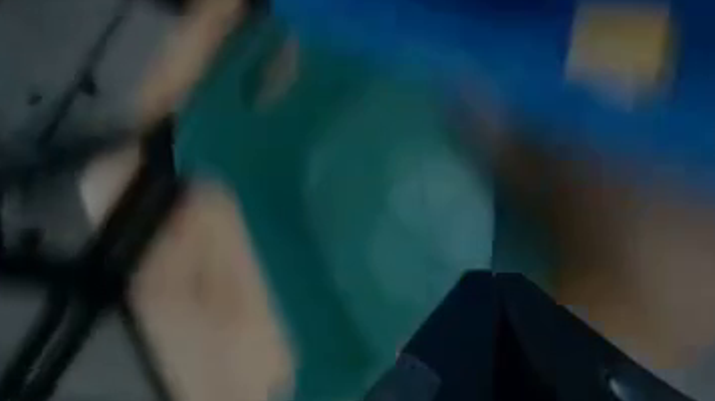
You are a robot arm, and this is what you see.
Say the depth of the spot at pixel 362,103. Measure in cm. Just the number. 54.8
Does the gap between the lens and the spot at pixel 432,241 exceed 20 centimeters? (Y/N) Y.
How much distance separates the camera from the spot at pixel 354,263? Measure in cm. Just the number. 51.0
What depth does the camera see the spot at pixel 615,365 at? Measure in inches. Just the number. 2.7
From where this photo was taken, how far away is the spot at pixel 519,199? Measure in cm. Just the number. 43.7
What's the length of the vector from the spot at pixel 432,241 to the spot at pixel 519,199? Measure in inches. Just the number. 2.8
